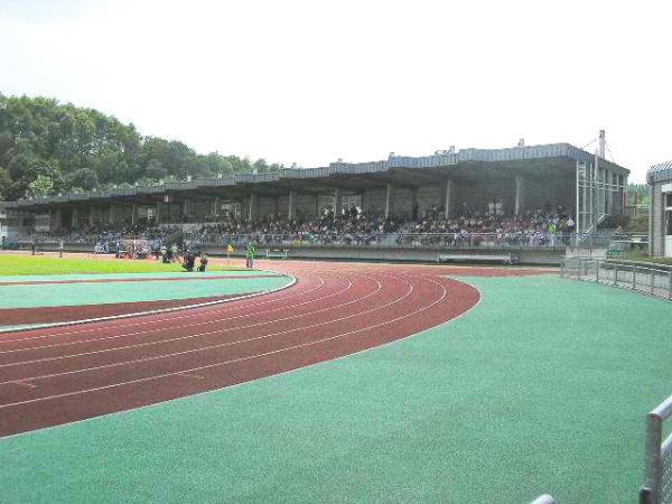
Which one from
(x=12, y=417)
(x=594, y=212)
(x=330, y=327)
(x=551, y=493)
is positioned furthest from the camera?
(x=594, y=212)

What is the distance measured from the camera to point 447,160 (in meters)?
40.8

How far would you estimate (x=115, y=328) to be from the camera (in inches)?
496

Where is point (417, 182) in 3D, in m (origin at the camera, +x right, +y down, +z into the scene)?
(6.46, -5.57, 48.81)

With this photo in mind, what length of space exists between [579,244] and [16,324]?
29.3m

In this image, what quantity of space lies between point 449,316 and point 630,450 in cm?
944

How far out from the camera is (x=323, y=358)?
9.77 metres

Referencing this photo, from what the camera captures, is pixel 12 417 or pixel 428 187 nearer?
pixel 12 417

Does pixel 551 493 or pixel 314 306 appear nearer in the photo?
pixel 551 493

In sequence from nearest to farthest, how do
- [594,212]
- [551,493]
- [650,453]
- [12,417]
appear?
1. [650,453]
2. [551,493]
3. [12,417]
4. [594,212]

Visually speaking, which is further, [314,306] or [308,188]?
[308,188]

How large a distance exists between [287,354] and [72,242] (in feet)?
234

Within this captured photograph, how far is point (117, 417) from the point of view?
257 inches

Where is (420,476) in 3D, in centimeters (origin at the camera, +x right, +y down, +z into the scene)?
(67, 178, 485)

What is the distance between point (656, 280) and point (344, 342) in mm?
11931

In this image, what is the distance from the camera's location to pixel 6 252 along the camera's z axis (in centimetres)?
6412

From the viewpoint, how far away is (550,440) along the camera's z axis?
5691 mm

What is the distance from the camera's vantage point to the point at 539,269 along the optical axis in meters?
34.2

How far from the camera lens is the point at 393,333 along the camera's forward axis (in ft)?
40.5

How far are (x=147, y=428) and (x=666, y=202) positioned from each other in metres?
26.5

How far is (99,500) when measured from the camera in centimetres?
439

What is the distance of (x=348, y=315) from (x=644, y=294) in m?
10.4

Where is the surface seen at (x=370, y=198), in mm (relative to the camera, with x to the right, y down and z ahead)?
(3006, -4682, 54000)
